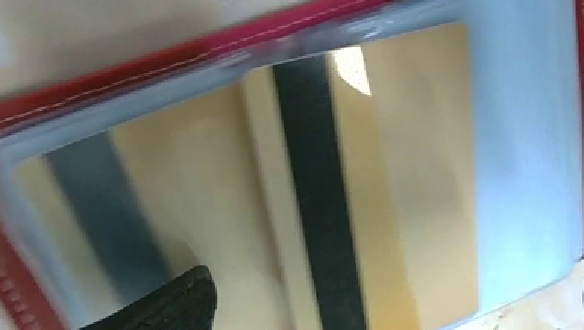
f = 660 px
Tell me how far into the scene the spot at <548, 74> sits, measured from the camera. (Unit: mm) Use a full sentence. The estimated depth of the spot at <548, 74> from the camera is 164 millimeters.
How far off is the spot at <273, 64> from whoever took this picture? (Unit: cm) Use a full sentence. From the viewpoint of this photo, the spot at <273, 64> is 14.0 centimeters away.
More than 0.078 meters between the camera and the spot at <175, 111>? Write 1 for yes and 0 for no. 1
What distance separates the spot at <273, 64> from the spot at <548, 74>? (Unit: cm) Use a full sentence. The segment joining the spot at <273, 64> and the spot at <548, 74> has a length of 7.4 centimeters.
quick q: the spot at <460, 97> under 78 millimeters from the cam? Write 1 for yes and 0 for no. 0
